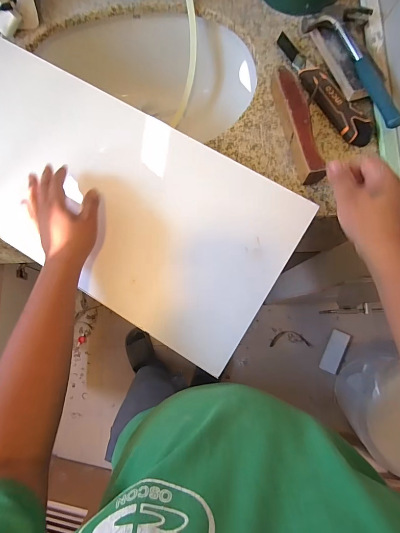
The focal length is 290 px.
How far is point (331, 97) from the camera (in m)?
0.494
